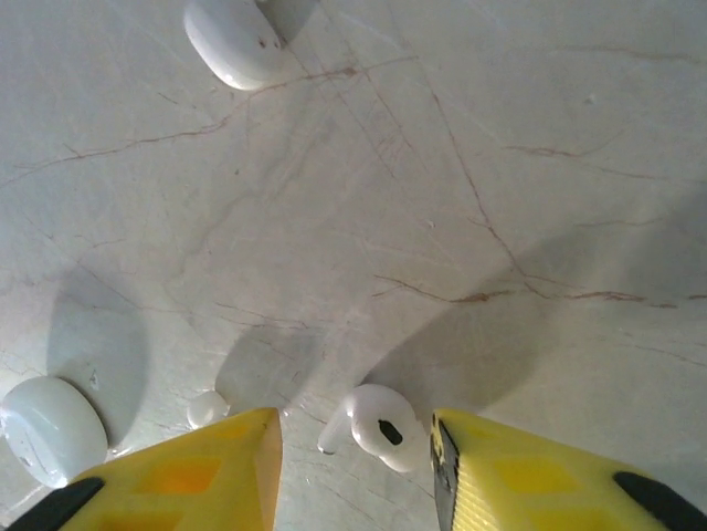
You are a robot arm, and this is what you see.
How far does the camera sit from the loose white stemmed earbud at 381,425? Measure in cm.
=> 10.6 cm
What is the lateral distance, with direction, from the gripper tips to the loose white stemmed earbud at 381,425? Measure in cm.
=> Right: 0.7 cm
